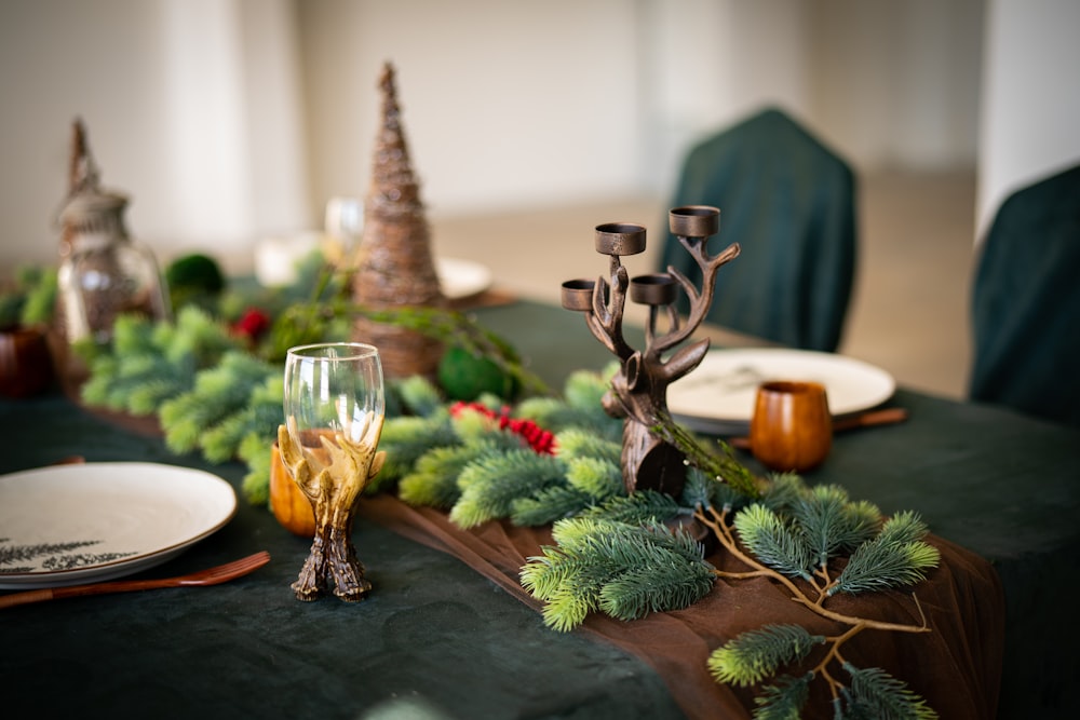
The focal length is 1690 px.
* **the deer head sculpture @ column 659, row 348 distance from the wine glass @ column 332, row 454 (m):** 0.31
* **the glass jar @ column 105, row 269 distance from the wooden cup @ column 791, row 425 (m):** 0.98
* **the white dinner plate @ column 758, row 365 distance from point column 733, row 498 (m):** 0.60
* **point column 743, row 199 distance from point column 514, row 573 (m):** 1.59
